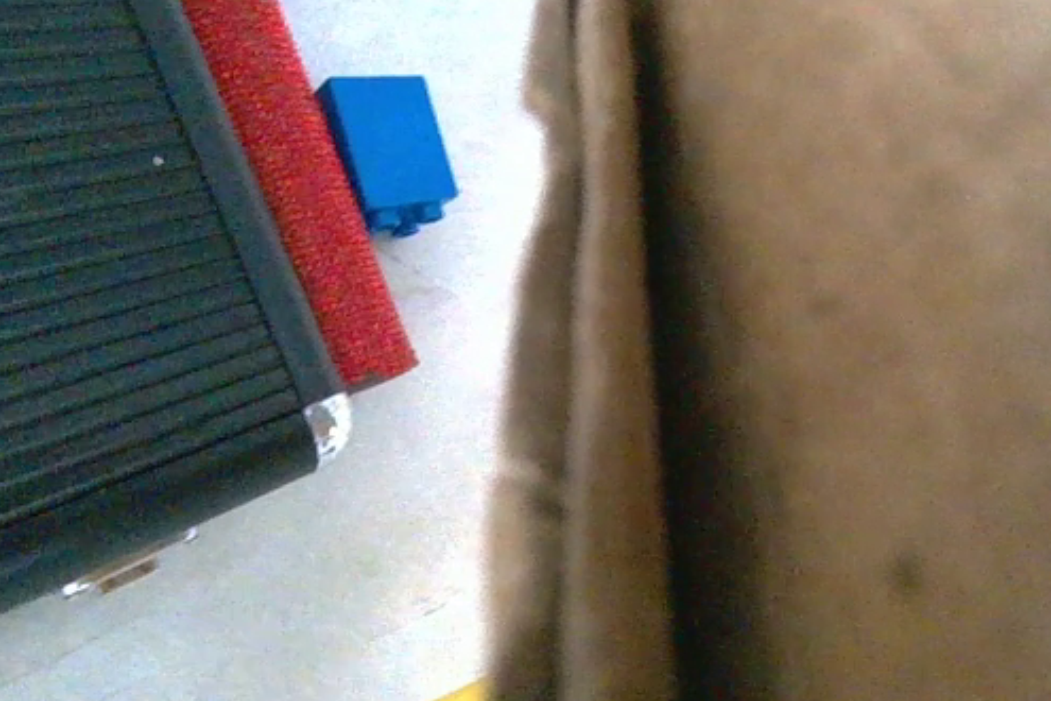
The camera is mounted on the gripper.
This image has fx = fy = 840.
Q1. which way does the black flat case located at <102, 232> need to move to get to the red strip? left or right?
A: left B: right
A1. B: right

Q2. In the picture, is the black flat case located at <102, 232> further left or further right than the blue block located at <389, 147>?
A: left B: right
A2. A: left

Q3. Is the blue block located at <389, 147> at a larger or smaller distance from the camera than the black flat case located at <102, 232>? Pick farther or closer.
A: closer B: farther
A3. B: farther

